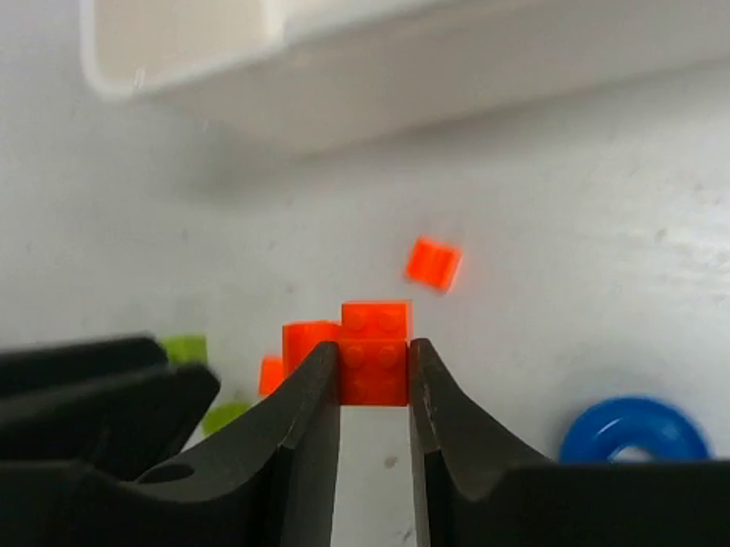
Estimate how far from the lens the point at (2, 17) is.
0.333 metres
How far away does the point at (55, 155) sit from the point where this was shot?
0.309 metres
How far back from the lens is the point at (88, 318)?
0.290 metres
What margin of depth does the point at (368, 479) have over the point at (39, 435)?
0.082 metres
